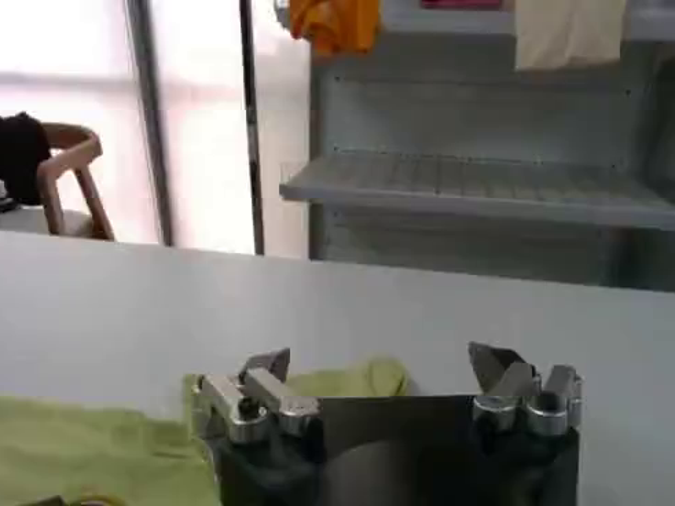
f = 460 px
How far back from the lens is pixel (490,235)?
1.334 m
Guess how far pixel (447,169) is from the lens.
1.186 m
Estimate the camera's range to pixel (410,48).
1.228 m
